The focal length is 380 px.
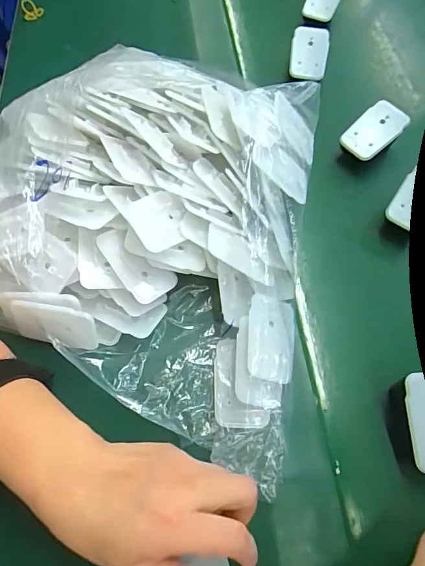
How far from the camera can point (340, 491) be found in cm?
28.4

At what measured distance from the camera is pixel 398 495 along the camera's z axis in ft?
0.940

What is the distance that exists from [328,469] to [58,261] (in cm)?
26.5

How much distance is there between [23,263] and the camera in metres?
0.305

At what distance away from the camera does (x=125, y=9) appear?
1019 millimetres

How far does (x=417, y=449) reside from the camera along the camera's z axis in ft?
0.887

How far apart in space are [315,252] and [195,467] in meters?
0.227

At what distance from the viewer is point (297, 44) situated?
1.458 feet

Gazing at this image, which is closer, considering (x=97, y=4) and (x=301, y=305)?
(x=301, y=305)

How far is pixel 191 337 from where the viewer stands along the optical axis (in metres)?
0.330

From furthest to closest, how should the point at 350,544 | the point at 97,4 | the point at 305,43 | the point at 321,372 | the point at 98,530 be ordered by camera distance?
the point at 97,4 → the point at 305,43 → the point at 321,372 → the point at 350,544 → the point at 98,530

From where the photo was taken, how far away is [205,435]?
0.947 feet

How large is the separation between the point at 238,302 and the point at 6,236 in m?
0.196

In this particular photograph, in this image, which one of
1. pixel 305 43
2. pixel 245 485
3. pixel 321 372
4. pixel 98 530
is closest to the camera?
pixel 98 530

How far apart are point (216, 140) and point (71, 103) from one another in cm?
13.8

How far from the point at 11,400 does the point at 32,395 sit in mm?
13

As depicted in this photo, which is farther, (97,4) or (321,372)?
(97,4)

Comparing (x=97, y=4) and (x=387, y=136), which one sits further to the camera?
(x=97, y=4)

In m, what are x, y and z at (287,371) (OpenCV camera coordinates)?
(0.059, 0.070, 0.303)

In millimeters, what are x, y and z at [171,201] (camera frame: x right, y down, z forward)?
(-34, -69, 319)

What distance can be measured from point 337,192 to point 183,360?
24.1 cm

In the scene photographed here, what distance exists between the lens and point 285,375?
301mm

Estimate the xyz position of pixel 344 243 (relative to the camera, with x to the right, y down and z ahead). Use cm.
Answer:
(13.3, -4.0, 38.5)
